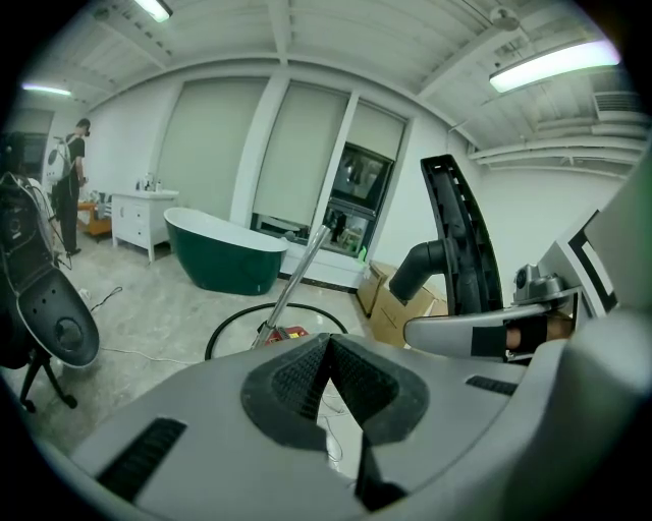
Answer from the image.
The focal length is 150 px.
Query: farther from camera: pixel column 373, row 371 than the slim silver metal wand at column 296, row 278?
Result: No.
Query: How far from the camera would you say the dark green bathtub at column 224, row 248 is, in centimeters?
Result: 110.2 centimeters.
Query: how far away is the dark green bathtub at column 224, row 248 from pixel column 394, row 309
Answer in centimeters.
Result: 144.3 centimeters.
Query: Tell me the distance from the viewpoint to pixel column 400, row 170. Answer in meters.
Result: 1.653 meters.
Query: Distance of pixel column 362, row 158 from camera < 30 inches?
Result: No.
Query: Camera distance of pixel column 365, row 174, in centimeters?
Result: 187.4 centimeters.
